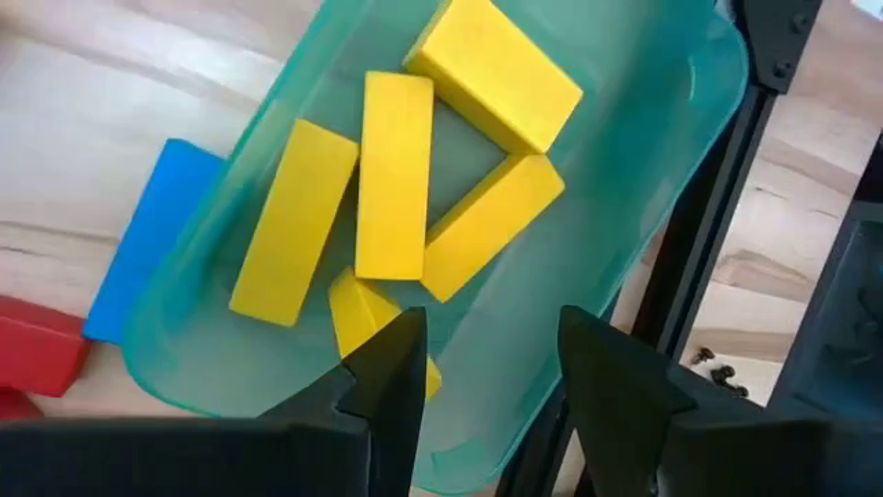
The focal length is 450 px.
**If the yellow wooden bar block seen at [396, 126] is dragged toward the blue block seen at [188, 166], which side of the yellow wooden bar block seen at [396, 126] leads, right or left?**
left

**If the yellow wooden bar block seen at [396, 126] were pushed sideways until it fit snugly against the blue block seen at [188, 166], which way would it travel in the photo, left or right?**
left

